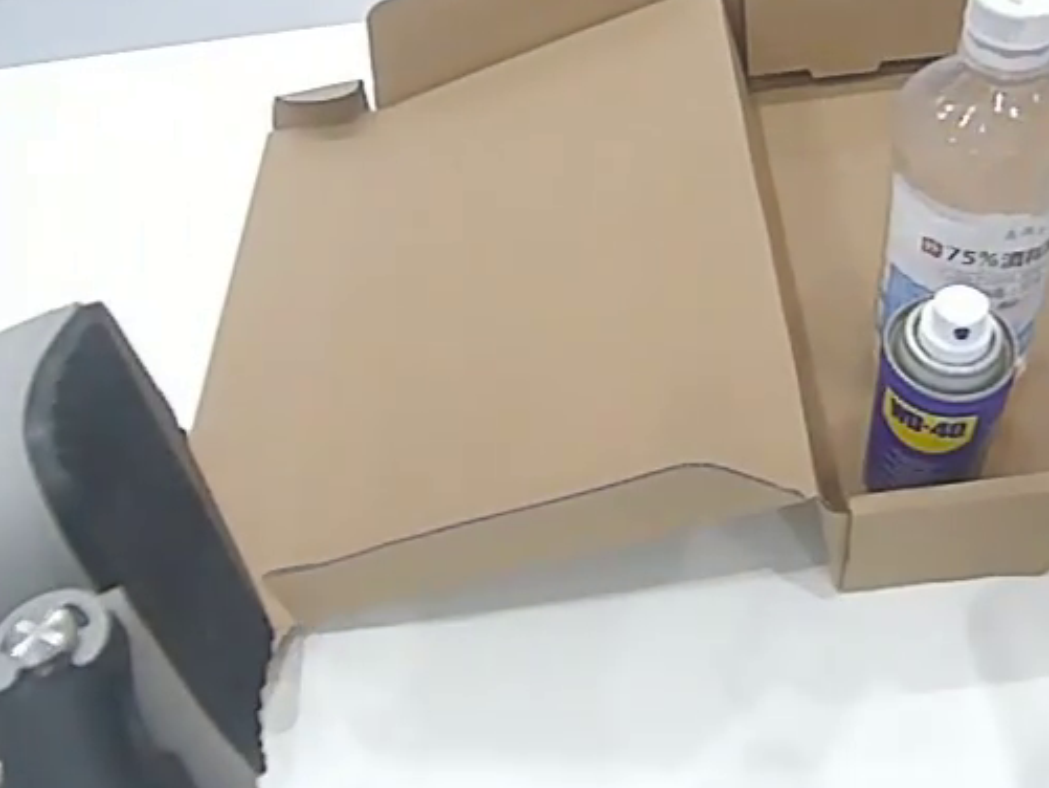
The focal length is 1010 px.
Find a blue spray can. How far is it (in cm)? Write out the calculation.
Location: (947, 355)
Edges: (878, 381), (1006, 400)
Apparent size = sqrt((1006 - 878)^2 + (400 - 381)^2) = 129 px
Actual size: about 4.1 cm
Depth = focal length * actual size / apparent size = 1010 * 4.1 / 129 = 32.1 cm
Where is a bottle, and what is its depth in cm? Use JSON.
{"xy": [993, 124], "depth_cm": 31.7}
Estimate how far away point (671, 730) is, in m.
0.35
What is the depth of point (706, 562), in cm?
39.1
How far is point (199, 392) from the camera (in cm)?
46.8
